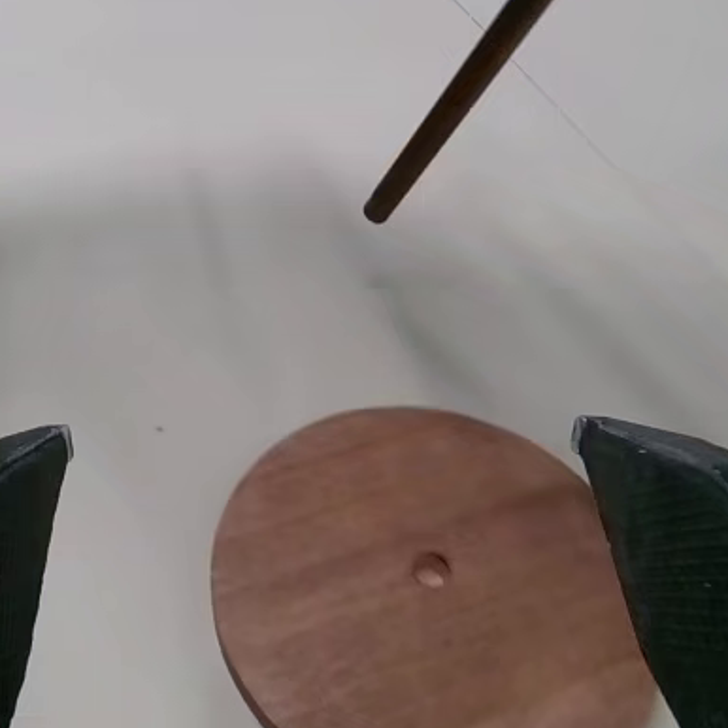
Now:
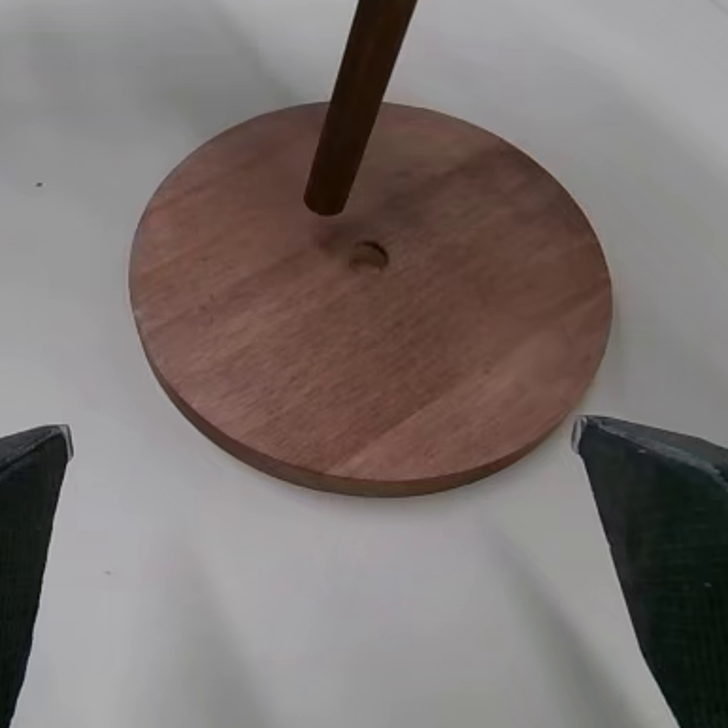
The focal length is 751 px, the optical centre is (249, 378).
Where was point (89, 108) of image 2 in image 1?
[217, 367]
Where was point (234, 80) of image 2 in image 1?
[347, 365]
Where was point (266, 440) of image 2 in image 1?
out of view
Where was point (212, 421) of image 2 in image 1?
[256, 699]
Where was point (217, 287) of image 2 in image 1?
[289, 567]
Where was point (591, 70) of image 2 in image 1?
[679, 416]
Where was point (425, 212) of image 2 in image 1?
[492, 534]
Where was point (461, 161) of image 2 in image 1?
[535, 490]
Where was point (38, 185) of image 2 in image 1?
[158, 429]
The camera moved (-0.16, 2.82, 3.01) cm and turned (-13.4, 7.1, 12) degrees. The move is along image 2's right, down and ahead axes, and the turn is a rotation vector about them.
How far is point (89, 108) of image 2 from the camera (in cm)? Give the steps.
Match in image 1: (217, 367)
Lens distortion: small
Corrected for the turn = (217, 367) rotated by (13.4, -7.1, -12) degrees = (100, 205)
Shift in y = 205 - 108 = 97 px
Pixels from centre = 205 - 378 = -173 px
Depth = (focal length × move down - pixels from centre × move ahead) / shift = (751 × 2.82 - (-173) × 3.01) / 97 = (2117.82 - (-520.73)) / 97 = 2638.55 / 97 = 27.2 cm
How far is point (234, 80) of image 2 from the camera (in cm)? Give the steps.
Match in image 1: (347, 365)
Lens distortion: small
Corrected for the turn = (347, 365) rotated by (13.4, -7.1, -12) degrees = (232, 176)
Shift in y = 176 - 80 = 96 px
Pixels from centre = 176 - 378 = -202 px
Depth = (focal length × move down - pixels from centre × move ahead) / shift = (751 × 2.82 - (-202) × 3.01) / 96 = (2117.82 - (-608.02)) / 96 = 2725.84 / 96 = 28.4 cm
